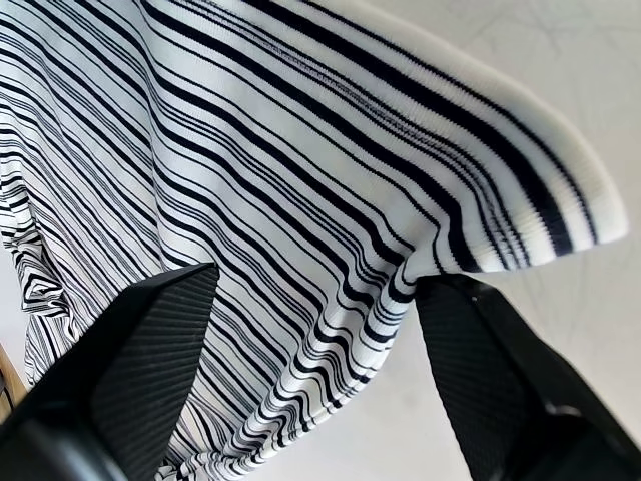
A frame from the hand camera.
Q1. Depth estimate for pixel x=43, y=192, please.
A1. Close to 21.0 centimetres.

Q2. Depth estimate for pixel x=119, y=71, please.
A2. Close to 13.4 centimetres.

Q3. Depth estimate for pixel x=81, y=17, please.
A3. Close to 14.1 centimetres.

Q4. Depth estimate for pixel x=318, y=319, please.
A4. Close to 12.5 centimetres.

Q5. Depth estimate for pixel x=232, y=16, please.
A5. Close to 10.3 centimetres.

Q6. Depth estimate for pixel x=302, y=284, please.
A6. Close to 12.7 centimetres.

